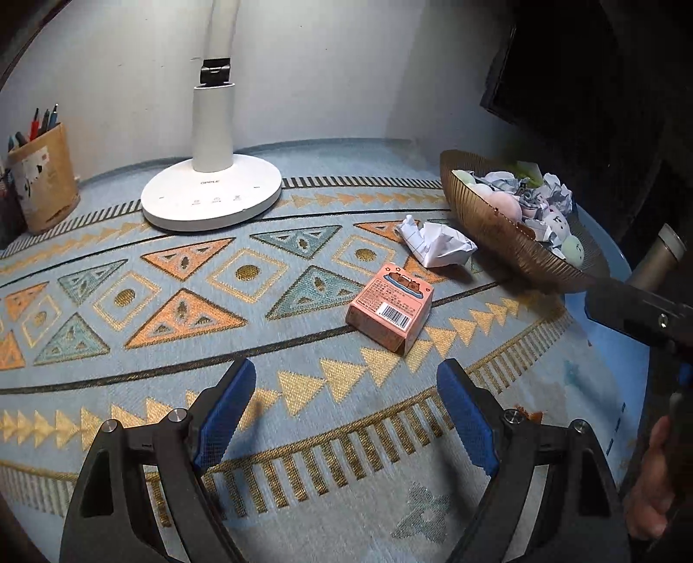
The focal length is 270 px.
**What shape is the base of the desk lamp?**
The base of the desk lamp is round.

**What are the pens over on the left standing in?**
The pens are standing in a round, tan holder.

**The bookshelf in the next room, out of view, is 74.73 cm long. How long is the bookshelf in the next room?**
The bookshelf in the next room is 74.73 cm long.

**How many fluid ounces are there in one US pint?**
There are 16 US fluid ounces in one US pint.

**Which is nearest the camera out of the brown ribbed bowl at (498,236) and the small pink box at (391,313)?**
the small pink box

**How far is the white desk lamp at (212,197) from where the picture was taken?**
21.7 centimetres

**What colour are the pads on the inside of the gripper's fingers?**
The pads on the inside of the gripper's fingers are blue.

